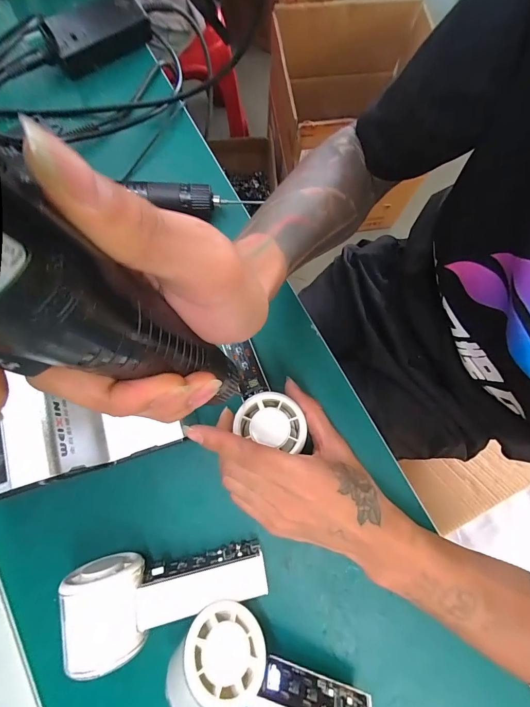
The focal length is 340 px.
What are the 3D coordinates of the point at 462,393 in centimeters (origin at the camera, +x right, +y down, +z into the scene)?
(23.4, 4.6, 40.1)

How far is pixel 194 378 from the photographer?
15.1 cm

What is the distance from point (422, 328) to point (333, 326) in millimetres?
113

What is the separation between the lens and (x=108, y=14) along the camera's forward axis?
38.4 cm

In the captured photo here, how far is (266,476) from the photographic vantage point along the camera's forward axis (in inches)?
9.21

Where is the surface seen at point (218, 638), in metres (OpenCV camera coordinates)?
(-0.031, 0.197, 0.246)

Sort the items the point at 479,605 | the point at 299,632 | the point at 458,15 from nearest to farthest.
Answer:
the point at 458,15 < the point at 479,605 < the point at 299,632

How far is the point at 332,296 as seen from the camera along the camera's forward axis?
481 millimetres

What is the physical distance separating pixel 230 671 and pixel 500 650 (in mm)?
198

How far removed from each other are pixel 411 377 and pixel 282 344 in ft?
0.652

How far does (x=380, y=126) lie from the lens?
26.1 centimetres

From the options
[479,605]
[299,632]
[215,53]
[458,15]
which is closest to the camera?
[458,15]

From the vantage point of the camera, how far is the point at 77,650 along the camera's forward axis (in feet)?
0.815

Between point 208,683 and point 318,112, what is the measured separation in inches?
55.13

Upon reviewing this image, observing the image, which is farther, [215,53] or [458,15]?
[215,53]

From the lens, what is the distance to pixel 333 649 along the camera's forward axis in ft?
0.962

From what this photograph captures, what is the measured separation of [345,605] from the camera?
30.0 cm

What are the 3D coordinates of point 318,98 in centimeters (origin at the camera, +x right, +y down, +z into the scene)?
(17.6, -83.9, 107.8)

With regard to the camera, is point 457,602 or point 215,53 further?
point 215,53

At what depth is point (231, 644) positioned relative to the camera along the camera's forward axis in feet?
0.809

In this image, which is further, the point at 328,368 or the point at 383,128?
the point at 328,368

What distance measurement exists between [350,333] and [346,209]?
0.679 ft

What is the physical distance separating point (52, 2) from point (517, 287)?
652 millimetres
